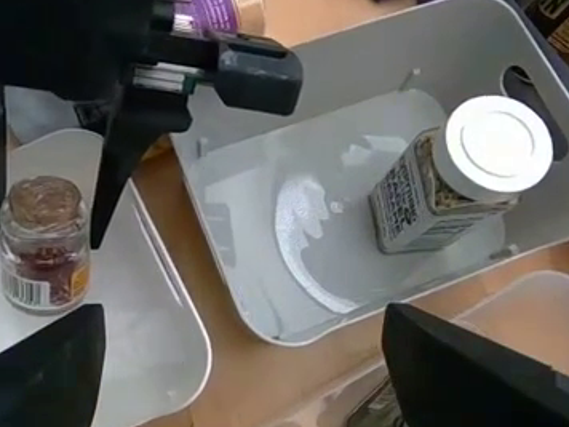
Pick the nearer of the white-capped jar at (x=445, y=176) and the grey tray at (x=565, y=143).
It looks like the white-capped jar is nearer.

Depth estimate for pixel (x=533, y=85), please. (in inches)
The depth is 12.2 inches.

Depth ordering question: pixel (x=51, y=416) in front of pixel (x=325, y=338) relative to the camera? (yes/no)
yes

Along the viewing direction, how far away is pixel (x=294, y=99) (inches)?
Estimated at 7.9 inches.

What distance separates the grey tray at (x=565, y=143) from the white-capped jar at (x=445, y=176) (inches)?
Estimated: 4.2 inches.

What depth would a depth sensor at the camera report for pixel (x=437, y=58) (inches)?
13.3 inches from the camera.

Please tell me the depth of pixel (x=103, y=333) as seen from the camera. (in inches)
Close to 3.8 inches.

